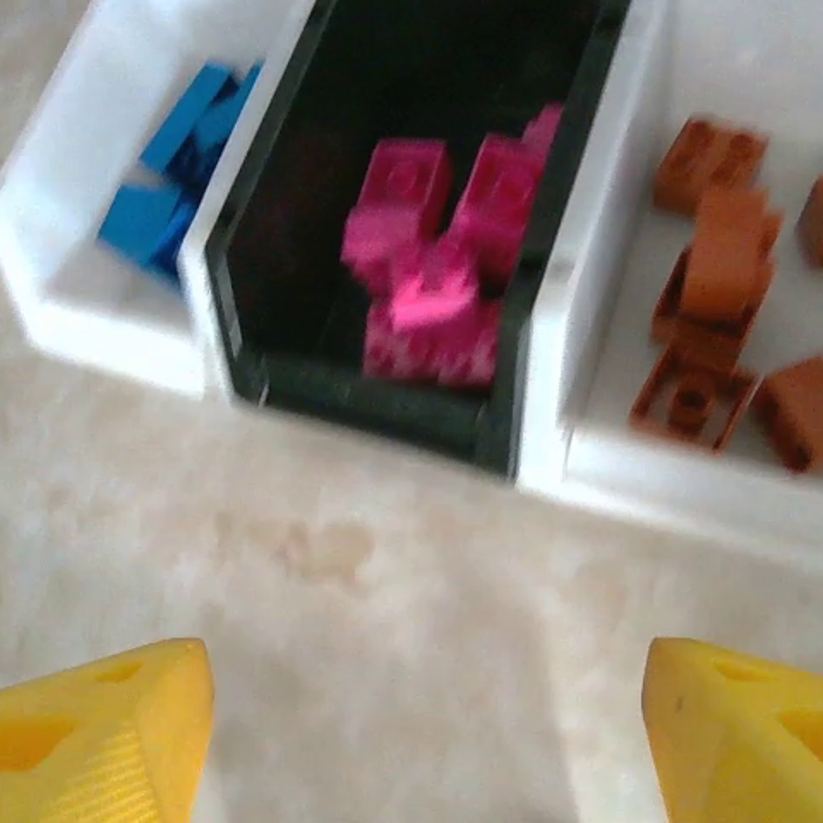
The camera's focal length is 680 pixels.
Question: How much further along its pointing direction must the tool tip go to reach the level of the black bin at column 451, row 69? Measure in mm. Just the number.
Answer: 260

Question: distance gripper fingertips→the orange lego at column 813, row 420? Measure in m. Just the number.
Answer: 0.166

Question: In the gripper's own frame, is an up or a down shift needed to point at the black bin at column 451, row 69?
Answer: up

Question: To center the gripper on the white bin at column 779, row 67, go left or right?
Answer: right

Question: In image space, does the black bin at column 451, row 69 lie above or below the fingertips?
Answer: above

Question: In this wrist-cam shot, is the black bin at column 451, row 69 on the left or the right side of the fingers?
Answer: right

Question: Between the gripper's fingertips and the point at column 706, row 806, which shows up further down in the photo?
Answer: the point at column 706, row 806

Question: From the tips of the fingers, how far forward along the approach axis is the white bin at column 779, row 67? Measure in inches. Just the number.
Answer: 7.9

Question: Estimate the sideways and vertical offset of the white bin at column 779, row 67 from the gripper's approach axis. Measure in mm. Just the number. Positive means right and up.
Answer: [128, 82]

